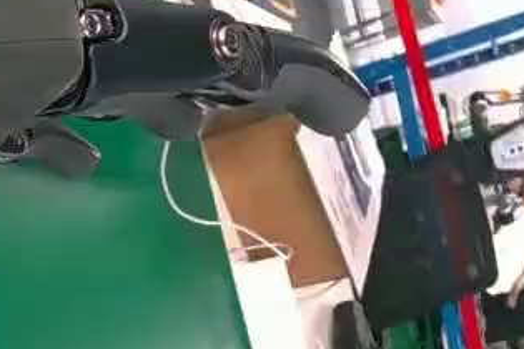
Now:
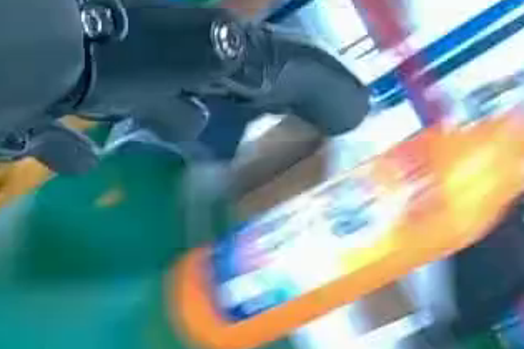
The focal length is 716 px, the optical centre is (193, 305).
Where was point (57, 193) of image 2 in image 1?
hidden
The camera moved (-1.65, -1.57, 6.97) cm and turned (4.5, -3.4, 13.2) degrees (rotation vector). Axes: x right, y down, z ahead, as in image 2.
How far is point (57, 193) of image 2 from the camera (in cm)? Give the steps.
Match in image 1: hidden, so can't triangulate
Estimated depth ≈ 51.0 cm
